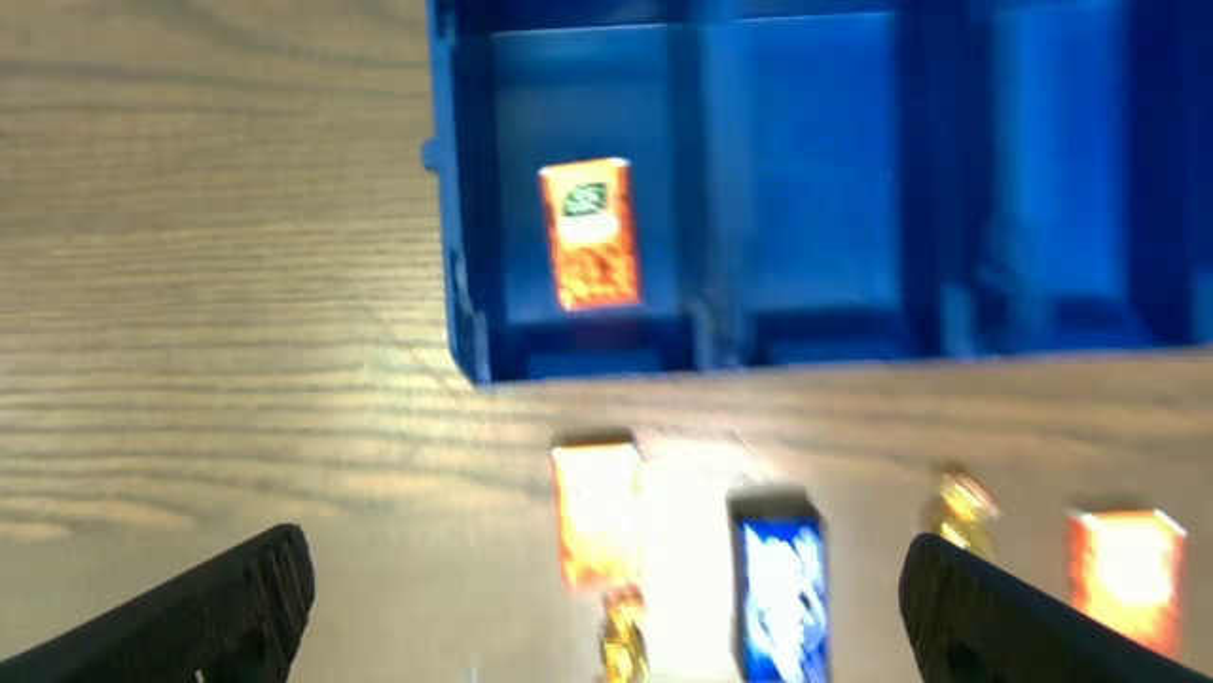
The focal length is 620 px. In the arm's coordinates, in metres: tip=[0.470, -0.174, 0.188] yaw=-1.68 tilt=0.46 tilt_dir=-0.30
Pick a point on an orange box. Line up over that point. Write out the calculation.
Orange box: pixel (588, 186)
Where the gripper would land: (584, 411)
Gap right in the picture ≈ 0.000 m
Gap up in the picture ≈ 0.100 m
Picture right, in the arm's axes = (cos(yaw), sin(yaw)) = (cos(-1.68), sin(-1.68)) = (-0.109, -0.994)
Picture up, in the arm's axes = (-sin(yaw), cos(yaw)) = (0.994, -0.109)
Move = gap right · picture right + gap up · picture up = 0.000 · (-0.109, -0.994) + 0.100 · (0.994, -0.109) = (0.099, -0.011) m
Goal = tip + move = (0.470, -0.174) + (0.099, -0.011) = (0.569, -0.185) m
Length of the move = √(0.099² + (-0.011)²) = 0.100 m
Lined up before the move (within 0.02 m)? 0.100 ≥ 0.02, so no
